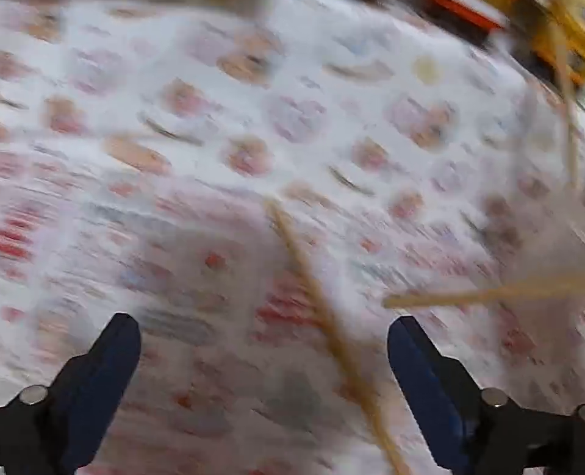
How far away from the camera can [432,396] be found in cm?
8.4

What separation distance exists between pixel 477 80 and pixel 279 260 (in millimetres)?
178

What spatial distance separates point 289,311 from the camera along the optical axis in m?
0.207

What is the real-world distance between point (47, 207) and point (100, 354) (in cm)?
17.2

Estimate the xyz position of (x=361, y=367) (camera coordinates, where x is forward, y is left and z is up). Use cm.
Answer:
(19.3, -3.8, -7.1)

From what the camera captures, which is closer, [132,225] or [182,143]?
[132,225]

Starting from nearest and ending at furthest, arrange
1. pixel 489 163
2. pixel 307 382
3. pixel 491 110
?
pixel 307 382, pixel 491 110, pixel 489 163

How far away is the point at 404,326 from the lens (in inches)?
4.22

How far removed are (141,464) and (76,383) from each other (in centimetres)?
8.6

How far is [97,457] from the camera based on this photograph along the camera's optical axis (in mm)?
122

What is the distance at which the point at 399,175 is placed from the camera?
269mm

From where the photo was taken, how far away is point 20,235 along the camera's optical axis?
7.18 inches

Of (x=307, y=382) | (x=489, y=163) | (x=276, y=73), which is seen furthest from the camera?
(x=489, y=163)

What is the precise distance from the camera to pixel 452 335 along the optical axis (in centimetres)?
22.7

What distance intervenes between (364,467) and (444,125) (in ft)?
0.711

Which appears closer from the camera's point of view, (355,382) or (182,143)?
(355,382)

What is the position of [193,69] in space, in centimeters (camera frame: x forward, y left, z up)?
(20.0, 5.7, 9.9)

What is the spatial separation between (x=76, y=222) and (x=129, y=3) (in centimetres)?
13.5

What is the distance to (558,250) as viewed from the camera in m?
0.214

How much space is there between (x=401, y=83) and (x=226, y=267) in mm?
157

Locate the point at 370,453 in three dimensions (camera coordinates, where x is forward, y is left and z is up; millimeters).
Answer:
(159, -40, -105)

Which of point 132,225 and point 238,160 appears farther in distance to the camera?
point 238,160

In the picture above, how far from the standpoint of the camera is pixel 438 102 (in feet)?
0.737
